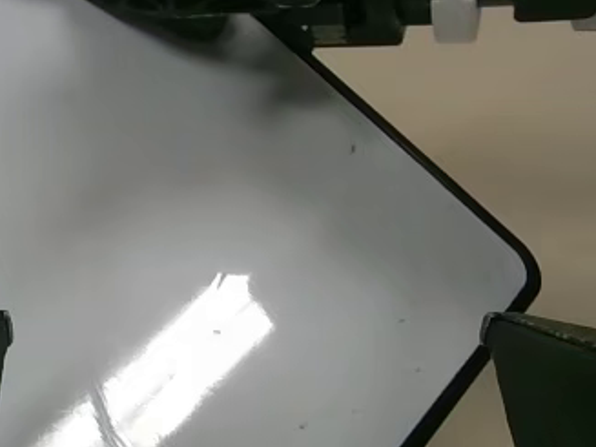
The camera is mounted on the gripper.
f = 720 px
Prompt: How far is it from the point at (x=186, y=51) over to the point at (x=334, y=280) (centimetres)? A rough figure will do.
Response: ~8 centimeters

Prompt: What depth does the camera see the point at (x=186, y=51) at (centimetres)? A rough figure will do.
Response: ~21 centimeters

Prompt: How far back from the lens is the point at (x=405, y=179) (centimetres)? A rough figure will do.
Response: ~21 centimeters

